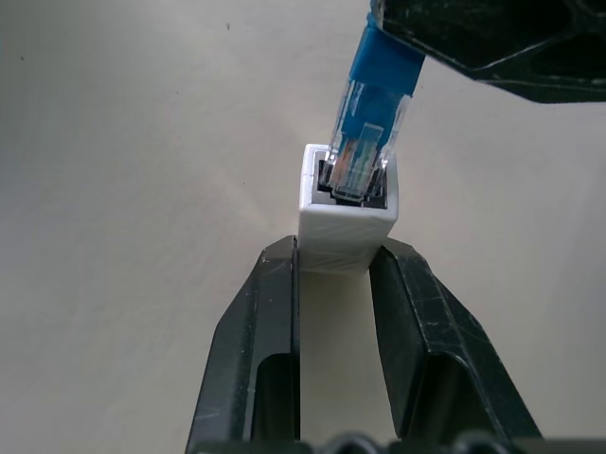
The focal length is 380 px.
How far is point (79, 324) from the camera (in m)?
0.09
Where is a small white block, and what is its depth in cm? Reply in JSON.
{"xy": [339, 240], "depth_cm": 8.6}
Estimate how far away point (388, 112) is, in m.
0.07
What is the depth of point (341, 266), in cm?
9.7
